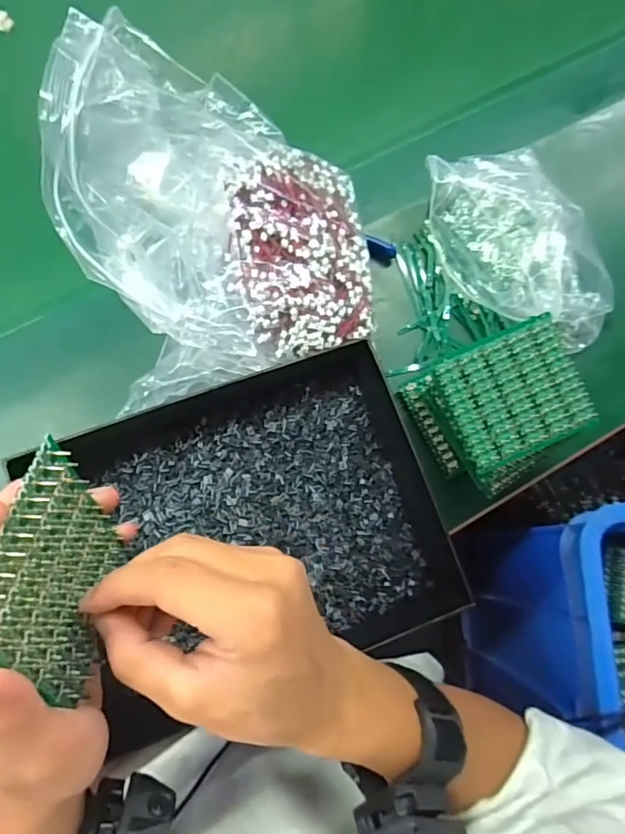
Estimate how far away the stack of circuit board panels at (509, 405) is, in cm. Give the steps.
Edges: (426, 447), (579, 374)
Physical size ≈ 12.2 cm
Size in the image = √((579 − 426)² + (447 − 374)²) = 170 px
Focal length ≈ 520 px
Distance from the camera = focal length × physical size / size in the image = 520 × 12.2 / 170 = 37.3 cm
